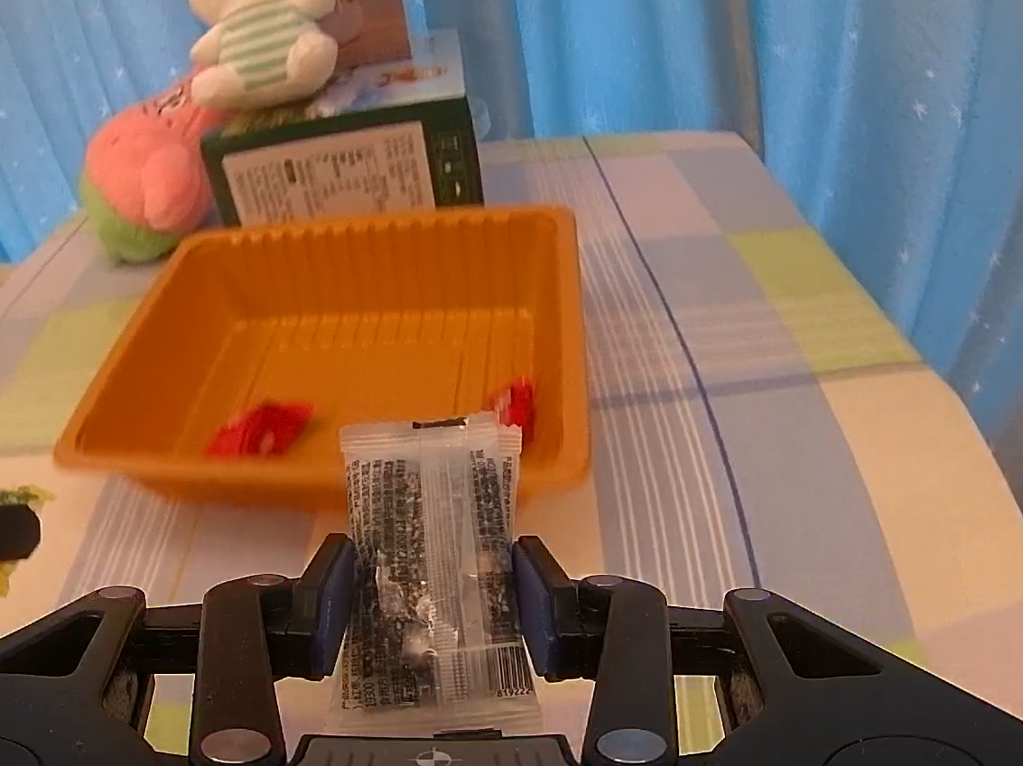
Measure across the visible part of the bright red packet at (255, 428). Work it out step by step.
Physical span ≈ 5.0 cm
Edge pixels: (219, 430), (304, 427)
Span in pixels = √((304 - 219)² + (430 - 427)²) = 85 px
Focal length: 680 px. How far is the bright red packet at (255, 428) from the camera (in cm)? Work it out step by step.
Depth = focal length · physical span / span in pixels = 680 · 5.0 / 85 = 40.0 cm
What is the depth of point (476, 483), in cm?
14.6
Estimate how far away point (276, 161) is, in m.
0.47
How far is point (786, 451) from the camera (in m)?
0.33
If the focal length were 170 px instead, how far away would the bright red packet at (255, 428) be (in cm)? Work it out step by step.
Depth = focal length · physical span / span in pixels = 170 · 5.0 / 85 = 10.0 cm
